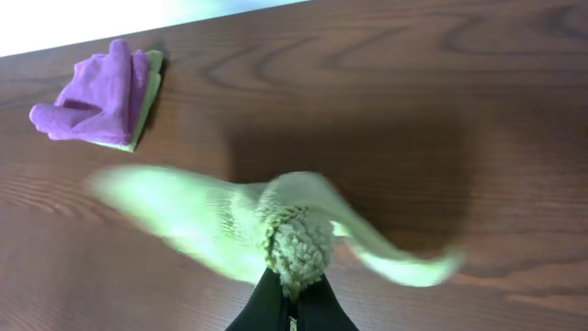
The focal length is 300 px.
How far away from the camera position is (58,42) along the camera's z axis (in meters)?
0.68

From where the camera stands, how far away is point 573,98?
0.893 ft

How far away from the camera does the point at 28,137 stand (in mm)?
608

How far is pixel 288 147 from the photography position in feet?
1.22

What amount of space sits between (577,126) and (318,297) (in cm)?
32.8

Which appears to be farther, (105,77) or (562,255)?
(105,77)

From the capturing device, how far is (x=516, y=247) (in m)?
0.26

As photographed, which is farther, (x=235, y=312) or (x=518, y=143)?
(x=235, y=312)

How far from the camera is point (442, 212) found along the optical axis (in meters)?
0.29

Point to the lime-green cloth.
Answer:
(294, 244)

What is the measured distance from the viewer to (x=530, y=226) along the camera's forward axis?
26.0 cm

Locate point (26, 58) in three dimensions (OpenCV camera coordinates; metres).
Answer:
(-0.634, -0.253, 0.707)

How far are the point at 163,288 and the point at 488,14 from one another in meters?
0.51

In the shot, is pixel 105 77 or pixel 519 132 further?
pixel 105 77

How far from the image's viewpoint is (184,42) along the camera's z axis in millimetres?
498

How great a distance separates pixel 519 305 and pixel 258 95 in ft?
1.18

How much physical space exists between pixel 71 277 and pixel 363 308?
17.38 inches

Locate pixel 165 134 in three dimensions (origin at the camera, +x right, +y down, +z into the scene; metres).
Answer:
(-0.193, -0.045, 0.457)
